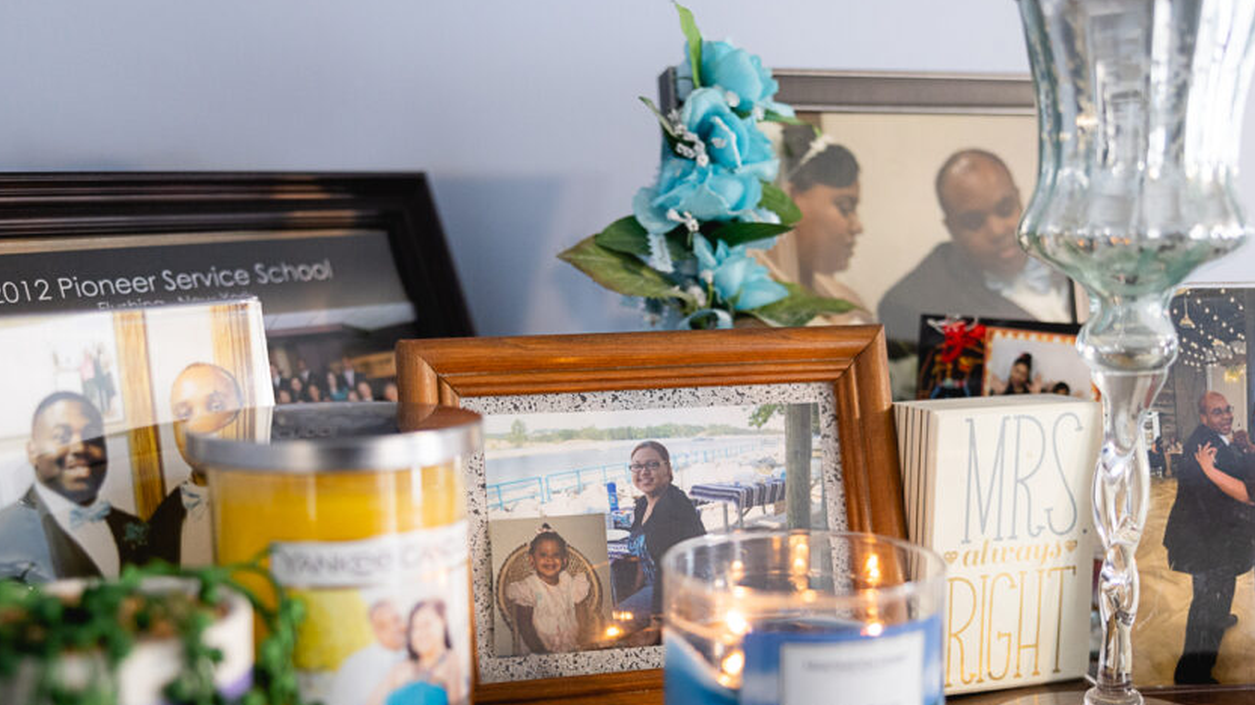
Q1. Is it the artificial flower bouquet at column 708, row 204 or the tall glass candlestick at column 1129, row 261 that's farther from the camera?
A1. The artificial flower bouquet.

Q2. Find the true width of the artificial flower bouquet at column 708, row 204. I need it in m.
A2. 0.108 meters.

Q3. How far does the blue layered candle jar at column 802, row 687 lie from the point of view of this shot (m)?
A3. 0.507 meters.

